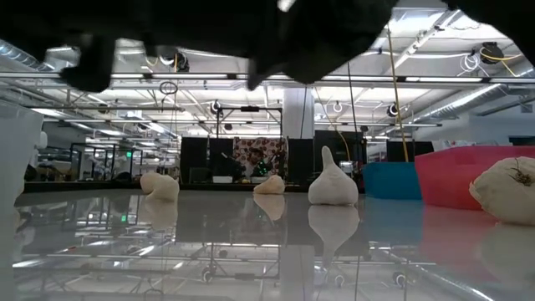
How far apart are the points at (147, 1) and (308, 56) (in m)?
0.10
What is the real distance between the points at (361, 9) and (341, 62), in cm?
3.3
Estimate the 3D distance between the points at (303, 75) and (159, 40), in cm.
10.2
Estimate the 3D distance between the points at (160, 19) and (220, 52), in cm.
4.1
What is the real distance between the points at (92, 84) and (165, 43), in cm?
8.4
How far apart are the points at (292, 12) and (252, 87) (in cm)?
5.6
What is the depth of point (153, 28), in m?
0.15
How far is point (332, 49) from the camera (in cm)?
16.9
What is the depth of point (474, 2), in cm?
30.6
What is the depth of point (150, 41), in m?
0.16
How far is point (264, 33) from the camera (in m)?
0.16
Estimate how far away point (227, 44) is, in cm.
16.7
